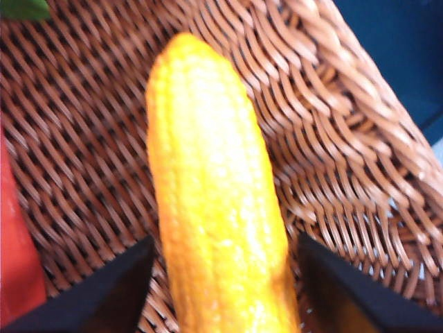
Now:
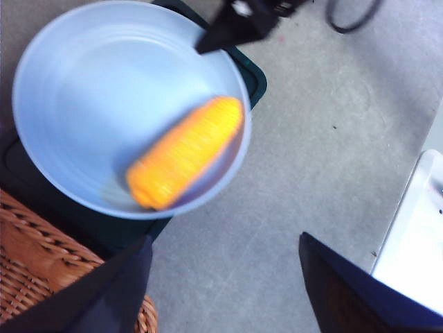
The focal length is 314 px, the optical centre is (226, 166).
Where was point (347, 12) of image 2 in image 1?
out of view
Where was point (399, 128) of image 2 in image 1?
out of view
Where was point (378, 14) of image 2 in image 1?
out of view
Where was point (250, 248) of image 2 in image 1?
out of view
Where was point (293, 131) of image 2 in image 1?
out of view
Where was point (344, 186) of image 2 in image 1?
out of view
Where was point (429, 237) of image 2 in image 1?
out of view
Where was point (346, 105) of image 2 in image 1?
out of view
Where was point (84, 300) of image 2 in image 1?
on the gripper
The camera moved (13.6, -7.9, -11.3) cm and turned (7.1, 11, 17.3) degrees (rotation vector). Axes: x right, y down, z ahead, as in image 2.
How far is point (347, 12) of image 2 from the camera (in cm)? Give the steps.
Match in image 1: out of view, so can't triangulate
Depth by eye ≈ 45.7 cm
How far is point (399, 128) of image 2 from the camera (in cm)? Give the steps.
Match in image 1: out of view, so can't triangulate
Depth by eye ≈ 43.9 cm
